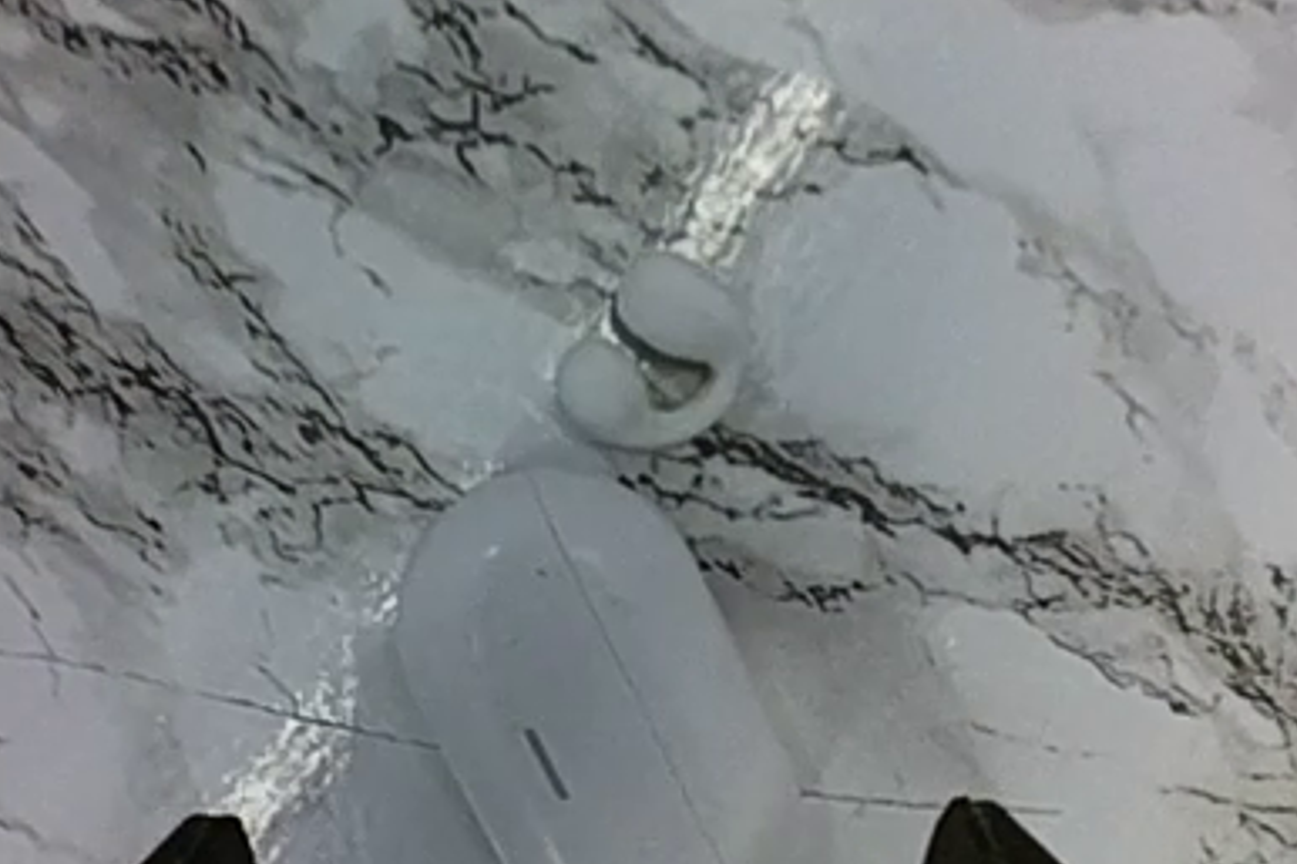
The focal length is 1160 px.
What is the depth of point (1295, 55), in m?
0.171
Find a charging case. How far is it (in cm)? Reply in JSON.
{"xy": [599, 727], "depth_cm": 13.2}
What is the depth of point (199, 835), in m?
0.087
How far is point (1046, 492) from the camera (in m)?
0.160
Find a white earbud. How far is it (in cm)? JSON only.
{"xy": [673, 314], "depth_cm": 15.2}
